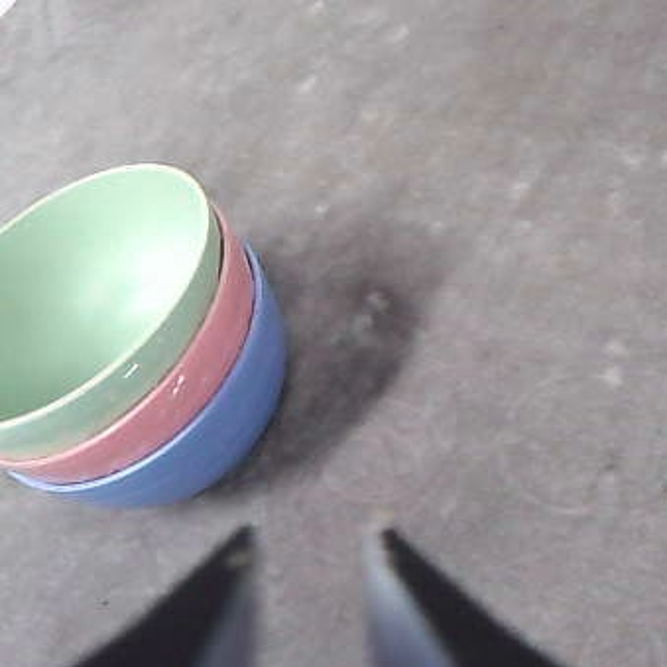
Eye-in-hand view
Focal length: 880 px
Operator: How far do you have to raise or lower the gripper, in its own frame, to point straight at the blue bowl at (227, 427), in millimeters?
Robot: down by 81mm
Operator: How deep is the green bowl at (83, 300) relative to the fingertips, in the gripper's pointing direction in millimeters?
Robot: roughly 321mm
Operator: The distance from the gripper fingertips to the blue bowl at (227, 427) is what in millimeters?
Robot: roughly 236mm
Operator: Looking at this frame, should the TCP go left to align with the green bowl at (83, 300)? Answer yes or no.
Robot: yes
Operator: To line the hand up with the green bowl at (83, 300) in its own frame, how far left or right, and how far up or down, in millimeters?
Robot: left by 117mm, down by 56mm
